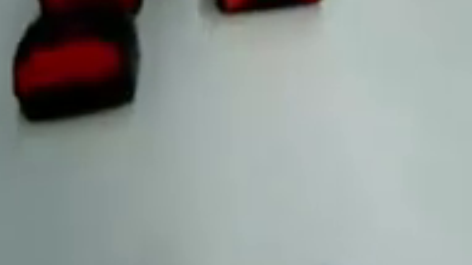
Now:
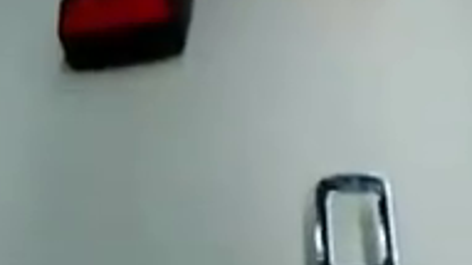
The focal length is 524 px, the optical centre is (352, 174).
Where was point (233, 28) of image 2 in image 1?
[178, 73]
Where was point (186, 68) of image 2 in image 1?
[137, 116]
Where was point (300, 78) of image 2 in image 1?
[244, 121]
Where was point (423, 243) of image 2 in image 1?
out of view
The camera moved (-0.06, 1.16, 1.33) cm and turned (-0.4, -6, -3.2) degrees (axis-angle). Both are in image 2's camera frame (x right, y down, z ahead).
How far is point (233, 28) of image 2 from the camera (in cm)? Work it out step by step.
Match in image 1: (178, 73)
Lens distortion: too large to triangulate
Estimated depth ≈ 20.2 cm
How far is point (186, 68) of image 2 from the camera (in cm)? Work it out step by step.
Match in image 1: (137, 116)
Lens distortion: too large to triangulate
Estimated depth ≈ 19.0 cm
